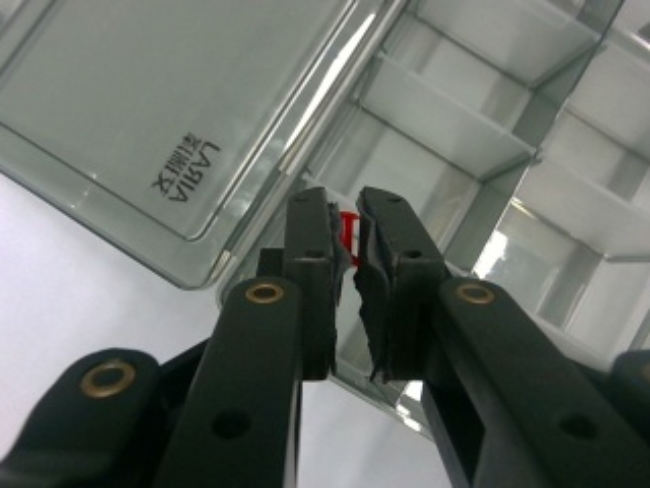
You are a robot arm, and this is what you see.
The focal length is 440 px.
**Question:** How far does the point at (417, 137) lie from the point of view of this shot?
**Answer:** 18.3 centimetres.

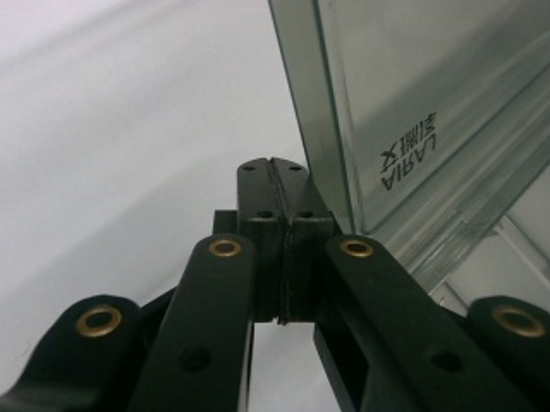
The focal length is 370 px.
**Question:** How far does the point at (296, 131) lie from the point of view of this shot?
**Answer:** 16.5 centimetres.

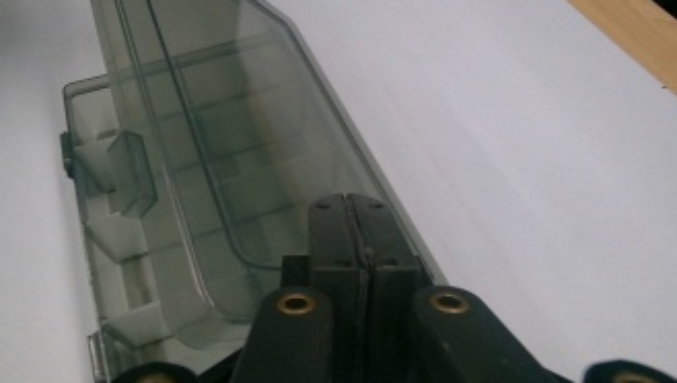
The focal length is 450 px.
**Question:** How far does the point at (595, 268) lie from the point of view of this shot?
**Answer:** 24.9 centimetres.

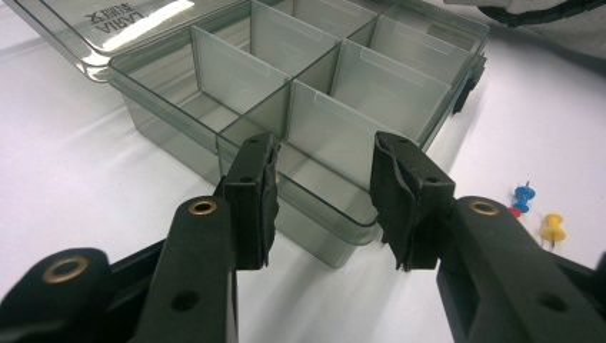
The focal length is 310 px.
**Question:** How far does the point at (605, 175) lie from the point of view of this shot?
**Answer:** 18.9 centimetres.

